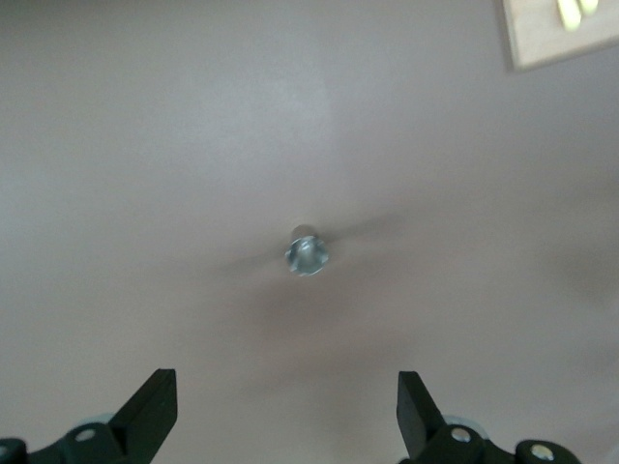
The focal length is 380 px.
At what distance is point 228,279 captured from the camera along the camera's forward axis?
57.8 cm

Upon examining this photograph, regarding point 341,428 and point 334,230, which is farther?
point 341,428

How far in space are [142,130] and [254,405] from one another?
467 mm

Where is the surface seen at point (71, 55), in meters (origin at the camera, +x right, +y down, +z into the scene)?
(-0.326, -0.244, 0.501)

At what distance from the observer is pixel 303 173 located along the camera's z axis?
21.67 inches

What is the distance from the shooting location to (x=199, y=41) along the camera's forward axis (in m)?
0.51

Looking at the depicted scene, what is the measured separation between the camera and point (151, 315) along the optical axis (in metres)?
0.58

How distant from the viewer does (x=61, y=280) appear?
564 millimetres

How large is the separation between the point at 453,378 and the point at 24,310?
69.6cm

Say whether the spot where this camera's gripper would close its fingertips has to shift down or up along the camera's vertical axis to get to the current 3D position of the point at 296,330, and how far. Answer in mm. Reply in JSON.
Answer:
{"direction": "down", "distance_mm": 89}

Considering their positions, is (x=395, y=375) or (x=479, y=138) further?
(x=395, y=375)

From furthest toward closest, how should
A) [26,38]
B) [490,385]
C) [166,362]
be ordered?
[490,385] > [166,362] > [26,38]

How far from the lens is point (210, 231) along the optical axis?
561 mm

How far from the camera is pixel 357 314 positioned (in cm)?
60.1

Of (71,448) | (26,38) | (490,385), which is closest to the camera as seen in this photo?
(71,448)

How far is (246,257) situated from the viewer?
572mm

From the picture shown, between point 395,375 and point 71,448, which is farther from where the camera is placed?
point 395,375

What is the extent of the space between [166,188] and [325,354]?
0.36 meters

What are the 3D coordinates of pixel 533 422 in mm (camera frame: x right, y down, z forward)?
(392, 333, 660)

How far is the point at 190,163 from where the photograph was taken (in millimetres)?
539

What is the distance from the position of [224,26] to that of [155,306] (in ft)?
1.38

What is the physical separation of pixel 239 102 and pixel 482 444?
0.51 m

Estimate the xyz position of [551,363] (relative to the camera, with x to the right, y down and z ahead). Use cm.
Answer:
(41.0, 22.0, 63.8)

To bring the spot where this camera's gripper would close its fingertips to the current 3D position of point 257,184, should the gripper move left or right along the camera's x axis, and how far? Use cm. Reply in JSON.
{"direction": "left", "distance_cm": 7.0}

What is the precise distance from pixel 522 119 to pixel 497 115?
0.129 ft

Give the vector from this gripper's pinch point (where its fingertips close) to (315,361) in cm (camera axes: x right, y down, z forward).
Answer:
(1.5, 14.3, 45.0)

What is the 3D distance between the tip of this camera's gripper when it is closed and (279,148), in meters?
0.42
